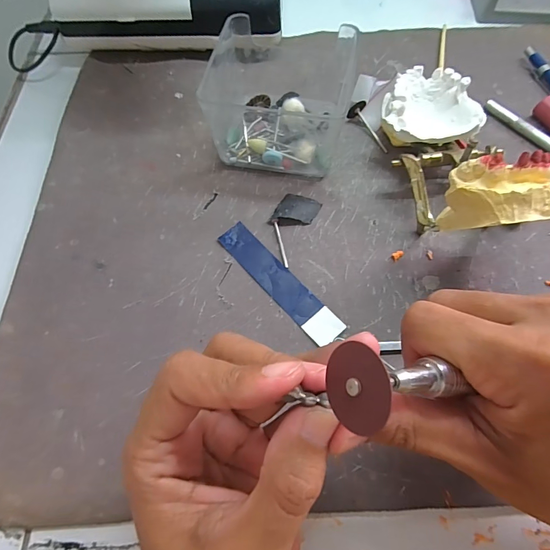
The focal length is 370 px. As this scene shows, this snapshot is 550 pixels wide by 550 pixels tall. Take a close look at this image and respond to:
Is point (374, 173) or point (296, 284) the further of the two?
point (374, 173)

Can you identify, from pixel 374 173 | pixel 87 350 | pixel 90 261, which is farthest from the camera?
pixel 374 173

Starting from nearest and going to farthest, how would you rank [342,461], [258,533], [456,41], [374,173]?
[258,533] < [342,461] < [374,173] < [456,41]

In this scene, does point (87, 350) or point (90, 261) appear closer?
point (87, 350)

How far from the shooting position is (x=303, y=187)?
0.898ft

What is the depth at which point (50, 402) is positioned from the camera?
0.208 meters

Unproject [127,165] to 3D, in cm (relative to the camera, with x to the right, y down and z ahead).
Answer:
(-11.6, -8.6, 28.8)

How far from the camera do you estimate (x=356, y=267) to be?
244 millimetres

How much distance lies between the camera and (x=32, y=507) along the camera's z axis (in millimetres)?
185

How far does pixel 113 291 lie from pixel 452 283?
222mm

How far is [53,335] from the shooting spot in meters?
0.225

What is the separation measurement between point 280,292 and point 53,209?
0.180 m

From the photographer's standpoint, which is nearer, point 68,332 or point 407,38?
point 68,332

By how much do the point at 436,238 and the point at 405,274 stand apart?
0.037m

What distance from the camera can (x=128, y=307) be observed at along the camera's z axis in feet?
0.768

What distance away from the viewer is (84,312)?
0.761ft

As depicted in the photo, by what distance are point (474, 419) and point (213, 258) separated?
0.176 meters

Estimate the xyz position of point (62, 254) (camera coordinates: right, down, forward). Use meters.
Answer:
(-0.146, -0.014, 0.251)

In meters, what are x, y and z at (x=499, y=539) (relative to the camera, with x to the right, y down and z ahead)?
(0.111, 0.130, 0.180)

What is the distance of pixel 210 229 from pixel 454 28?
31.6 cm

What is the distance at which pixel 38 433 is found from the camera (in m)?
0.200

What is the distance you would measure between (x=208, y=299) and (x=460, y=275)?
0.165m

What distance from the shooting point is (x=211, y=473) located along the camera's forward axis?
0.150 meters
